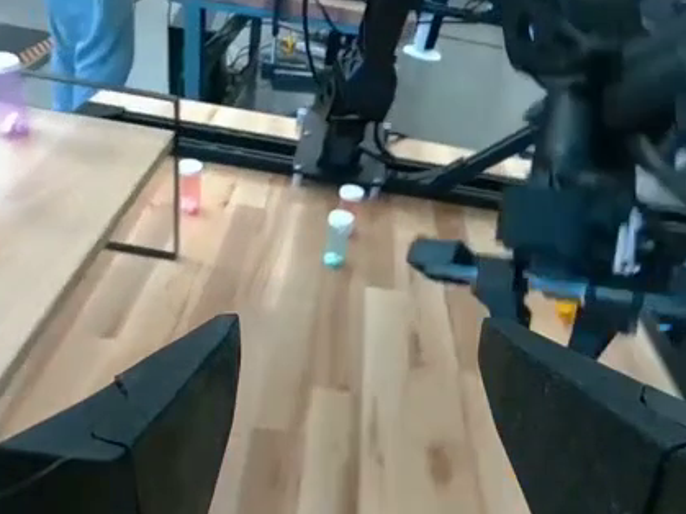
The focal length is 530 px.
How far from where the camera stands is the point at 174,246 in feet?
1.839

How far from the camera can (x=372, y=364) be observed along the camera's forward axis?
49.9 centimetres

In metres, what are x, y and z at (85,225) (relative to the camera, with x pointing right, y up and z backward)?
(-0.176, 0.022, -0.355)

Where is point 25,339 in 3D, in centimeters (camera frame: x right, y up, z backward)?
(-16.9, -4.4, -27.5)

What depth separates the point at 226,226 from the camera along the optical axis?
2.053 feet

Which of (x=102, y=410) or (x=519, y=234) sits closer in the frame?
(x=102, y=410)

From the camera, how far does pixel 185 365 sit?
7.8 centimetres

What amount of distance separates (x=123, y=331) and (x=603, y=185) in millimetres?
404

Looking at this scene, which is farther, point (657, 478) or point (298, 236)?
point (298, 236)

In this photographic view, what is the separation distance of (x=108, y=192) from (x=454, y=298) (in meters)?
0.372

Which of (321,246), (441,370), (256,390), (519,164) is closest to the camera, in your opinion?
(256,390)

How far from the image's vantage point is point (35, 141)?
424mm

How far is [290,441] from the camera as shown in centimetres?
42.2

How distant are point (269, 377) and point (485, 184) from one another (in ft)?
1.502

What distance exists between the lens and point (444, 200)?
2.456 ft

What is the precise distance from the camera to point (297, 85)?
2.692m

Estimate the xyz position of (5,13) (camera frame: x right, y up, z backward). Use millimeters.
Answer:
(-2173, 1567, -3279)

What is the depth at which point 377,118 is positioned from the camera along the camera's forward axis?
2.300 feet

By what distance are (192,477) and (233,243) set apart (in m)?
0.539

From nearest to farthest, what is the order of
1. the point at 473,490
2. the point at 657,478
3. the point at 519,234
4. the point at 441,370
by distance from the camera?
the point at 657,478 → the point at 519,234 → the point at 473,490 → the point at 441,370

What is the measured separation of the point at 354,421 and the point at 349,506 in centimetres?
7.2

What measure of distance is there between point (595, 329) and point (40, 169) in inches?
15.90

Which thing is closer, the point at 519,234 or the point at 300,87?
the point at 519,234
